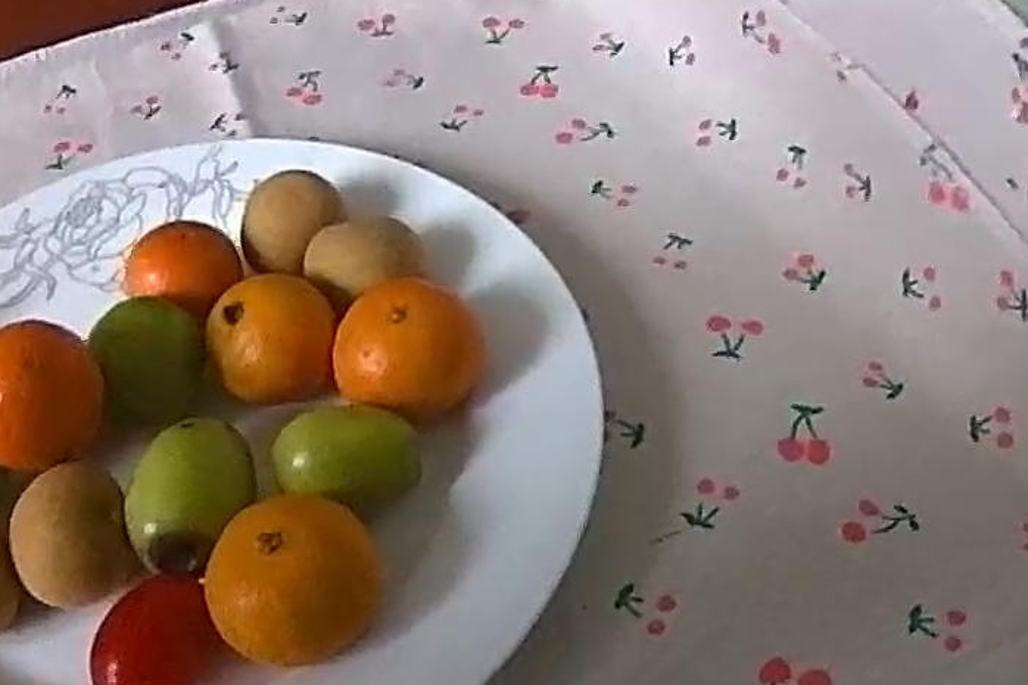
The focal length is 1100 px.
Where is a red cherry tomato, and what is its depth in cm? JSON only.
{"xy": [155, 644], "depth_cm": 20.1}
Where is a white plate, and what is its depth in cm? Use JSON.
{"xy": [482, 544], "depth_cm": 22.4}
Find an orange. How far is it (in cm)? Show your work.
Pixel: (295, 564)
Edge pixels: (208, 601), (379, 558)
Span in the image = sqrt((379 - 208)^2 + (601 - 558)^2) = 176 px
Actual span: about 3.4 cm
Depth = focal length * actual span / span in the image = 1100 * 3.4 / 176 = 21.2 cm
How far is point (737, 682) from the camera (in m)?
0.21
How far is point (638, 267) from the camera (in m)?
0.29
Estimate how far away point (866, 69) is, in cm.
25.5
